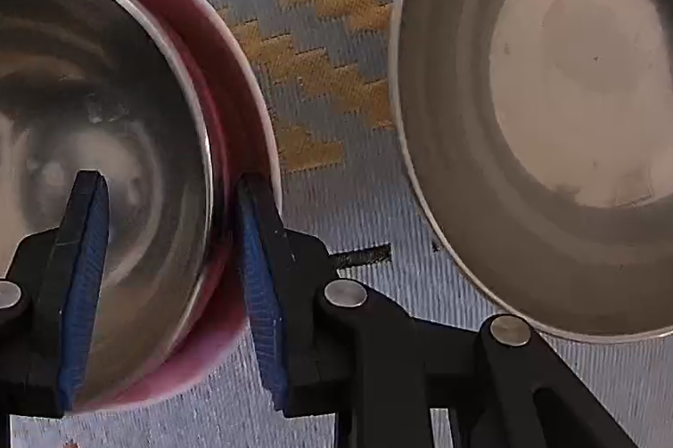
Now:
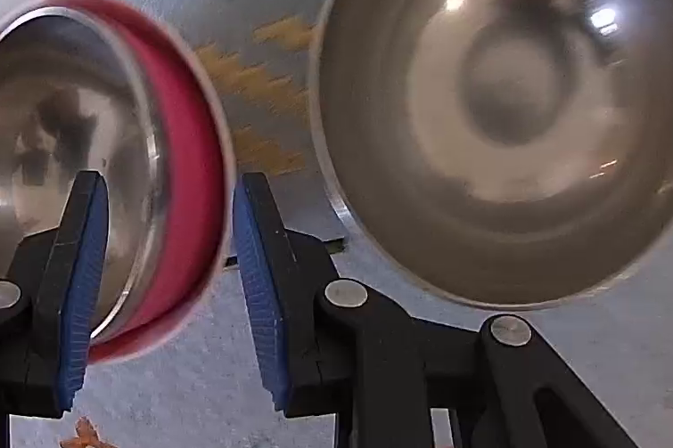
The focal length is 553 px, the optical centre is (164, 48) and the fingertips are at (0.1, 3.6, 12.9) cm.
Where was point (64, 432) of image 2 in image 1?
out of view
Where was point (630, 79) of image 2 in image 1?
out of view
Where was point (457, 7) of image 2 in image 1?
out of view
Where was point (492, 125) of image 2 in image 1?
[586, 110]
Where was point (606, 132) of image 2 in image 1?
out of view
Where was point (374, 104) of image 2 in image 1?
[458, 84]
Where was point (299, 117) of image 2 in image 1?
[335, 98]
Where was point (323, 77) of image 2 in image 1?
[405, 48]
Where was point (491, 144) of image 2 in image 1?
[581, 133]
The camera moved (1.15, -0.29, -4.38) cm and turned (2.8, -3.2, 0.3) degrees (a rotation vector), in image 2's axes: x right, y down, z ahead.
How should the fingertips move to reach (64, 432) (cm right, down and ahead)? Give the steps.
Same point in image 1: out of view, so can't triangulate
Estimated depth ≈ 24.9 cm
Right of the camera ≈ -5.5 cm
Down from the camera ≈ 21.3 cm
From the fingertips = (right, down, depth) - fingertips = (-5.5, 21.3, 24.9) - (0.1, 3.6, 12.9) = (-5.6, 17.7, 12.0) cm
Between the fingers? no
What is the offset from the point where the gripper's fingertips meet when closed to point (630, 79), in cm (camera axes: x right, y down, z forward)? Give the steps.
Same point in image 1: out of view, so can't triangulate
Estimated depth ≈ 11.7 cm
Right of the camera ≈ 13.5 cm
Down from the camera ≈ 0.9 cm
From the fingertips = (right, down, depth) - fingertips = (13.5, 0.9, 11.7) - (0.1, 3.6, 12.9) = (13.4, -2.7, -1.2) cm
Between the fingers? no
